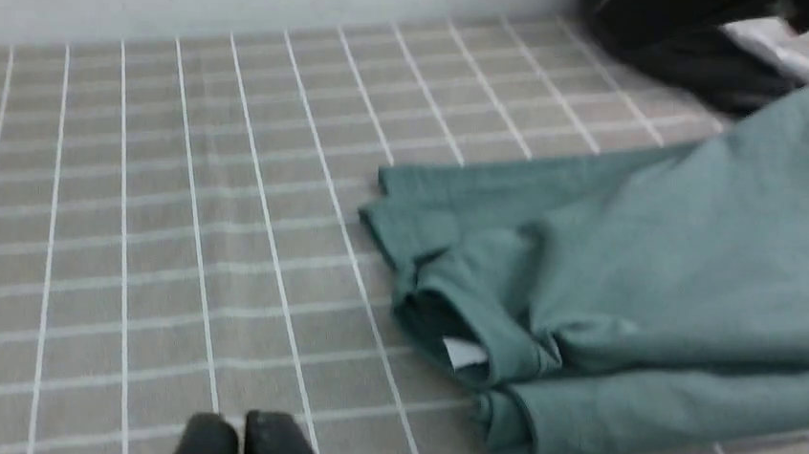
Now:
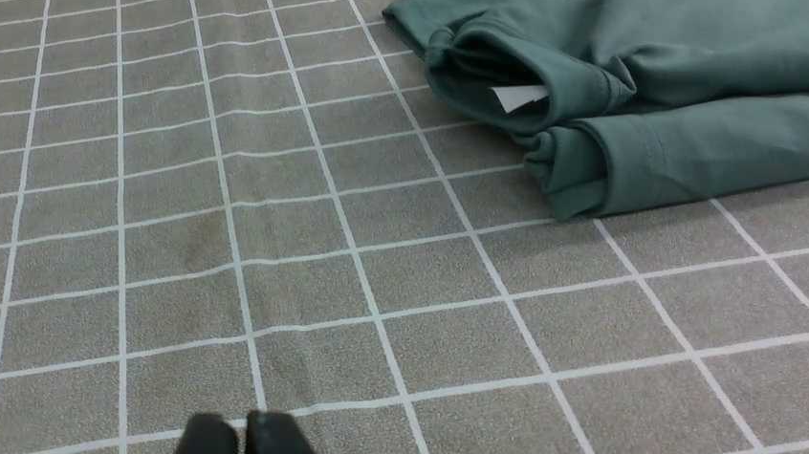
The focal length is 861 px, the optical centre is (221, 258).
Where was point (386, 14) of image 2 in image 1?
[361, 213]
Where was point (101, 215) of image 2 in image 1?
[107, 418]
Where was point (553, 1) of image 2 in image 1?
[502, 246]
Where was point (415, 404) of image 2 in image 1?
out of view
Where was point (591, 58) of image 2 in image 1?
[527, 323]
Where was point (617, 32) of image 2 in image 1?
[551, 296]
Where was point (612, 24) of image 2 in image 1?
[547, 287]
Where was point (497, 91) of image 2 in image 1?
[447, 342]
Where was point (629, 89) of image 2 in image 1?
[556, 363]
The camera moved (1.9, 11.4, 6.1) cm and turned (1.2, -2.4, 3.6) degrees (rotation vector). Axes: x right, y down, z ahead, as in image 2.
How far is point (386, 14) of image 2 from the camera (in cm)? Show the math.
Same point in image 1: (361, 213)
Lens distortion: small
Corrected for the turn = (361, 213) rotated by (-1.2, 2.4, -3.6) degrees = (396, 221)
Disparity in y = 221 - 14 = 207 px
Pixels from centre = 221 - 258 = -37 px
Depth = (focal length · move down - pixels from centre · move ahead) / disparity = (861 · 11.4 - (-37) · 6.1) / 207 = (9815.4 - (-225.7)) / 207 = 10041.1 / 207 = 48.5 cm
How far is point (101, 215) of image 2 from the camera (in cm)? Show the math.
Same point in image 1: (107, 418)
Lens distortion: small
Corrected for the turn = (107, 418) rotated by (-1.2, 2.4, -3.6) degrees = (154, 442)
Disparity in y = 442 - 215 = 227 px
Pixels from centre = 442 - 258 = 184 px
Depth = (focal length · move down - pixels from centre · move ahead) / disparity = (861 · 11.4 - 184 · 6.1) / 227 = (9815.4 - 1122.4) / 227 = 8693 / 227 = 38.3 cm
